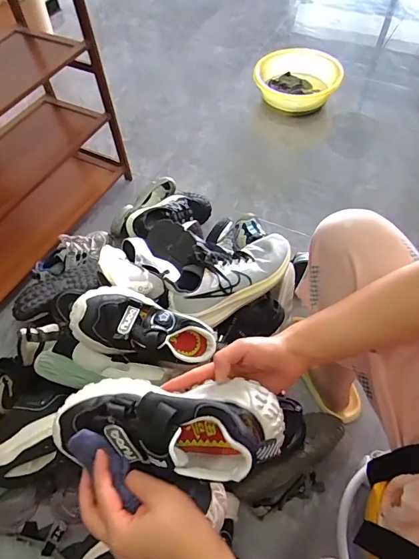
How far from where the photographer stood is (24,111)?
105.9 cm

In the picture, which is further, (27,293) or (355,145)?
(355,145)

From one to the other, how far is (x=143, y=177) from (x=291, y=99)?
0.525 meters

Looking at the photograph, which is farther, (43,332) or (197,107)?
(197,107)

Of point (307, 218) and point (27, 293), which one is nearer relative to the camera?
point (27, 293)

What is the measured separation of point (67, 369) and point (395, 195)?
0.978 m

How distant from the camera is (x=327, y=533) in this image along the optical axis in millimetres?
695

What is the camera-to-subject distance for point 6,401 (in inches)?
30.54

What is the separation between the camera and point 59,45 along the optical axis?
88.5 cm

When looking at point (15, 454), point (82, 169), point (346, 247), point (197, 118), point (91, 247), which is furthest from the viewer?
point (197, 118)

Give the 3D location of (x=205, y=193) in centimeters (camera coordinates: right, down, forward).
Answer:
(-1.3, -25.9, 117.6)

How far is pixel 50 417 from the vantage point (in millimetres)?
616

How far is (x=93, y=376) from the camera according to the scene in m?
0.605

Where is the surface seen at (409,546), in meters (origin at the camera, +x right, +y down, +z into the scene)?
(0.212, 0.283, 0.416)

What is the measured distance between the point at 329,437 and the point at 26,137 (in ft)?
3.624

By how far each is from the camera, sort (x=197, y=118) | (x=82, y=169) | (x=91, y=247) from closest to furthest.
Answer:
(x=91, y=247) < (x=82, y=169) < (x=197, y=118)

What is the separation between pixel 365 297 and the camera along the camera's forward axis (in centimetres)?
43.0

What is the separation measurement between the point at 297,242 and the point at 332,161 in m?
0.357

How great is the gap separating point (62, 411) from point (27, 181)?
3.388ft

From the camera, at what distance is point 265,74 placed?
135.5 cm

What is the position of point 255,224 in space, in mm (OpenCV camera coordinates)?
(120, -142, 1016)

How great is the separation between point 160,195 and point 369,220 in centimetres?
67.4

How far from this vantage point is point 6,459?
614 mm
